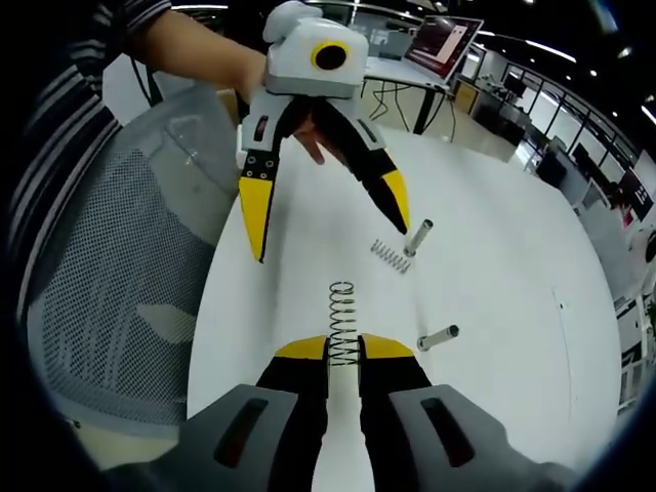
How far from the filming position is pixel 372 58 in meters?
0.53

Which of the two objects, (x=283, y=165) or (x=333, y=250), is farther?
(x=283, y=165)

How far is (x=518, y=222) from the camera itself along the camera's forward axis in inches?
13.96

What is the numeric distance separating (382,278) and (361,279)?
2.5 centimetres

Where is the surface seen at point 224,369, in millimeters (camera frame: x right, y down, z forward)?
(-106, 120, 160)

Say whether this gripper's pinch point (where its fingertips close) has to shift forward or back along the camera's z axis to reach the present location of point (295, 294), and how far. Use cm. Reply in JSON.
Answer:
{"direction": "forward", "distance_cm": 9.2}

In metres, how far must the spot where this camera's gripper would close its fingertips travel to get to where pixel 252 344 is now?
0.11

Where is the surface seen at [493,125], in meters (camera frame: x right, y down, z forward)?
(3.327, -2.494, 3.194)

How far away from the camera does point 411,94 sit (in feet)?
10.70

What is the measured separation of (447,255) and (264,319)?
243 mm

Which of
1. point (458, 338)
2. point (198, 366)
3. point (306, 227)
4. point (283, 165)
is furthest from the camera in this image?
point (283, 165)

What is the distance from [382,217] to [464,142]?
10.262 ft

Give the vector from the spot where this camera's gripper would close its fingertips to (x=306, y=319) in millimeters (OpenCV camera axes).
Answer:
(-33, 14, 78)

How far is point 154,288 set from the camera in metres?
0.17

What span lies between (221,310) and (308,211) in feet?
0.55

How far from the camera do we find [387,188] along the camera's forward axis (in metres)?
0.15

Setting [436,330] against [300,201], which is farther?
[300,201]

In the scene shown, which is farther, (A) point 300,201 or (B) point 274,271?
(A) point 300,201

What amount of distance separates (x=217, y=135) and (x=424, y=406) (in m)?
0.38

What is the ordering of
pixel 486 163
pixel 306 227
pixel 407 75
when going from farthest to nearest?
1. pixel 486 163
2. pixel 407 75
3. pixel 306 227

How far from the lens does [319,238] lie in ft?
0.87

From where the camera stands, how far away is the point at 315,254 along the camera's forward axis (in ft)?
0.82

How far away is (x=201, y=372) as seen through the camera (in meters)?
0.15

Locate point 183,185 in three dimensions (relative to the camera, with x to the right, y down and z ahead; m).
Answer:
(-0.197, -0.075, 0.223)

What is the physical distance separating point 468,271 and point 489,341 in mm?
104

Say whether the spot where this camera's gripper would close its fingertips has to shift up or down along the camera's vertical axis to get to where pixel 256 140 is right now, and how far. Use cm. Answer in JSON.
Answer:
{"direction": "up", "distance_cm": 12.8}

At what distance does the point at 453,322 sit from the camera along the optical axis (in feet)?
0.71
